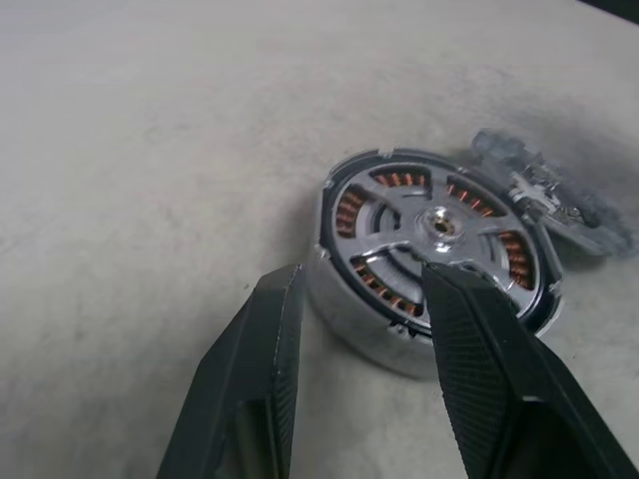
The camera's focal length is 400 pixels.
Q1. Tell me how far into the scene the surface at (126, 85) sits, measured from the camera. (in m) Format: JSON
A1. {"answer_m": 0.210}

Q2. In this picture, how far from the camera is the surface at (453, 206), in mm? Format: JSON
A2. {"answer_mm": 161}

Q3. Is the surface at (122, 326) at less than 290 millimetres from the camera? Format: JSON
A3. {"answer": true}

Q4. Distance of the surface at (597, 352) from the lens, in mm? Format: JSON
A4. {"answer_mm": 144}

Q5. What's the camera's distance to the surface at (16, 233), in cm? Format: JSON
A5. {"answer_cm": 14.3}

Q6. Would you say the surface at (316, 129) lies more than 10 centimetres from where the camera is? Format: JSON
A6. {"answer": true}

